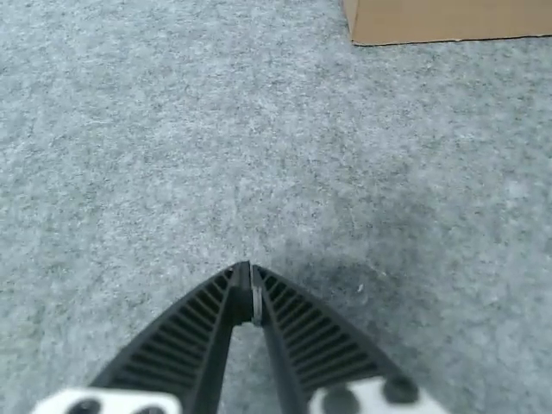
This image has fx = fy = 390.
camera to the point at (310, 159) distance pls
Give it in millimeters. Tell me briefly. Roughly 170 mm from the viewpoint.
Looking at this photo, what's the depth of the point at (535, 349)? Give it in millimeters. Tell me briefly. Close to 152 mm.
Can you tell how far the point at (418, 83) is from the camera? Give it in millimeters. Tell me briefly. Close to 184 mm.
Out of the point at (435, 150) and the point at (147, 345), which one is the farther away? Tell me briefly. That's the point at (435, 150).
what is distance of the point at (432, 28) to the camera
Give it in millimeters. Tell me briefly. Somewhere near 188 mm.
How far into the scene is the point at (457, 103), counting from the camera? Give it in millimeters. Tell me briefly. Roughly 181 mm from the viewpoint.
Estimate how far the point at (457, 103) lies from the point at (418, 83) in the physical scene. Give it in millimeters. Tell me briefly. That's roughly 20 mm.
